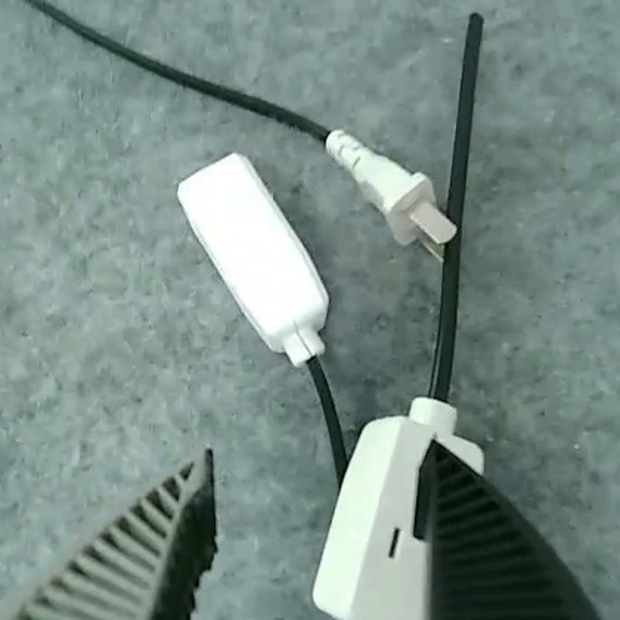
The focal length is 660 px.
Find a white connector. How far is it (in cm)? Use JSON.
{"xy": [400, 192], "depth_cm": 17.9}
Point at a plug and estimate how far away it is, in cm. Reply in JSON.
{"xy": [250, 242], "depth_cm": 17.2}
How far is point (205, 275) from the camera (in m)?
0.200
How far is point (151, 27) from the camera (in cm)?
22.5
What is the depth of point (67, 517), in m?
0.185
